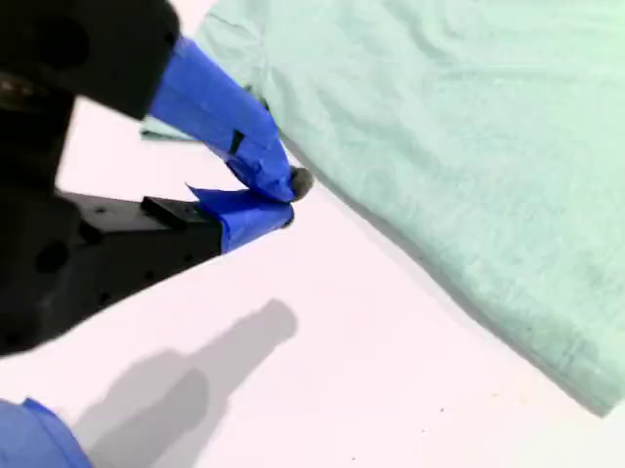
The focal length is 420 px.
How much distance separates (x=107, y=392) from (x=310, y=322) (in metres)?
0.080

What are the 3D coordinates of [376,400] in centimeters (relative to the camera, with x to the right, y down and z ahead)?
(1.4, 6.3, 14.0)

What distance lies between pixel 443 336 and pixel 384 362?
0.023 m

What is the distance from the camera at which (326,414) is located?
0.460ft

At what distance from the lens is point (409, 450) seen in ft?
0.421

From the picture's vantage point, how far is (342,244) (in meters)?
0.180

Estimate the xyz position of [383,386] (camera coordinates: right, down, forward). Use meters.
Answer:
(0.016, 0.060, 0.142)

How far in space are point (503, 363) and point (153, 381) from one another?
125mm

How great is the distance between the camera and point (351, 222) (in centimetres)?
18.4

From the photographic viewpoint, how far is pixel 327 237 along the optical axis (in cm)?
18.3

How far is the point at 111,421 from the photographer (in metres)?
0.154

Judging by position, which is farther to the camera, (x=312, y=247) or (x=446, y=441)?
(x=312, y=247)

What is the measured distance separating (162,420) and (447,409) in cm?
9.8

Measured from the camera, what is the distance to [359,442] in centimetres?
13.3

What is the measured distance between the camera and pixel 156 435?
0.483 ft

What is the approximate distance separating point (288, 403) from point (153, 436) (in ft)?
0.157

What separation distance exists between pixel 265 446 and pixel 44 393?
0.094m

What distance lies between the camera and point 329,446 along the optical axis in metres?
0.134

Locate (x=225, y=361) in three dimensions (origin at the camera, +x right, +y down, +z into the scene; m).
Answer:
(-0.041, 0.057, 0.160)
